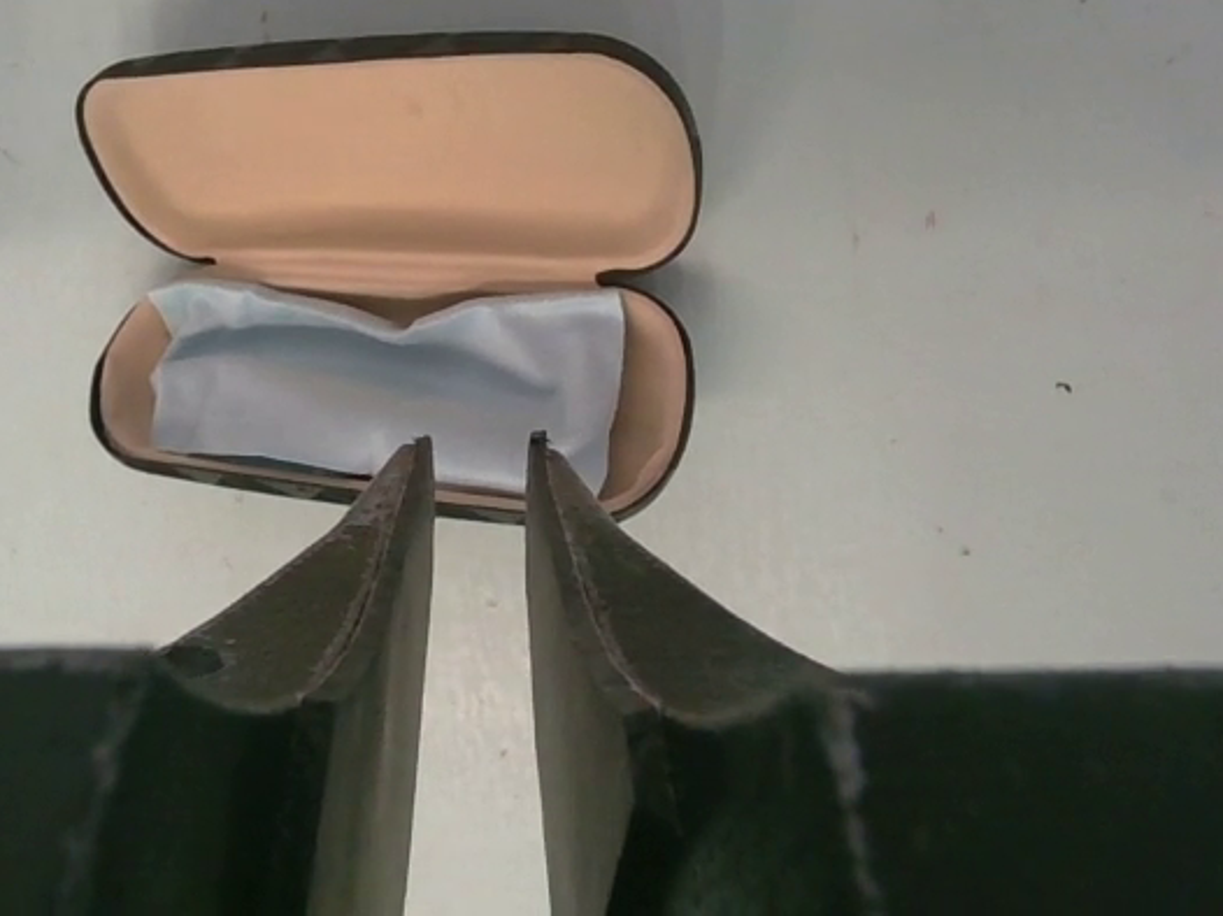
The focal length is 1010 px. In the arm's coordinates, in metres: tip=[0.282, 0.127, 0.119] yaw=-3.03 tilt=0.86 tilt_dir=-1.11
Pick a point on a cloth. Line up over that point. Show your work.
Cloth: pixel (377, 370)
Spot straight below the gripper: (618, 397)
Error right in the image ≈ -0.061 m
Error up in the image ≈ 0.004 m
Image right, in the arm's axes = (cos(yaw), sin(yaw)) = (cos(-3.03), sin(-3.03)) = (-0.994, -0.111)
Image up, in the arm's axes = (-sin(yaw), cos(yaw)) = (0.111, -0.994)
Move = error right × image right + error up × image up = -0.061 × (-0.994, -0.111) + 0.004 × (0.111, -0.994) = (0.061, 0.003) m
Target = tip + move = (0.282, 0.127) + (0.061, 0.003) = (0.343, 0.130) m
Distance to move = √(0.061² + 0.003²) = 0.061 m
Lined up already (within 0.02 m)? 0.061 ≥ 0.02, so no
